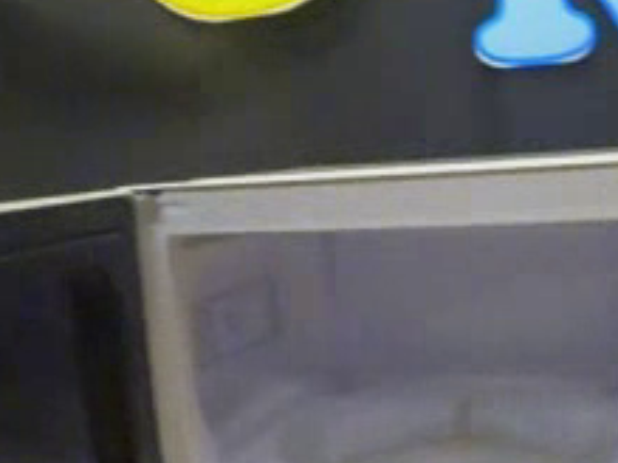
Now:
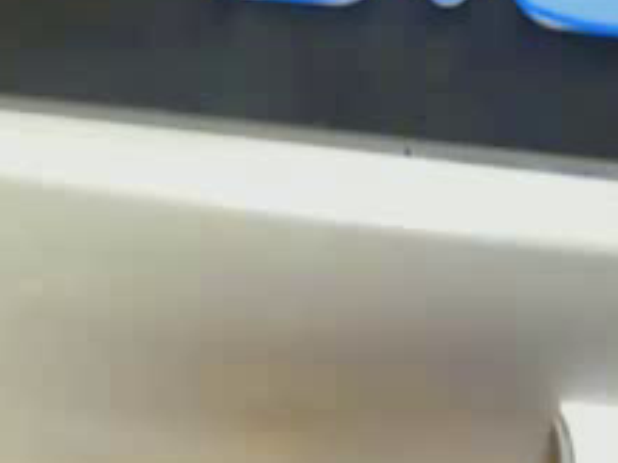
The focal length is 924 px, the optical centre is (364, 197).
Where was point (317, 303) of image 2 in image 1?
[569, 200]
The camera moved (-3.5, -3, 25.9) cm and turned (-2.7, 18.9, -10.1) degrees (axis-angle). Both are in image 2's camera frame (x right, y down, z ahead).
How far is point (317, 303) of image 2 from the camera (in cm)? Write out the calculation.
In image 1: (569, 200)
Lens distortion: too large to triangulate
Depth by eye ~ 12.5 cm
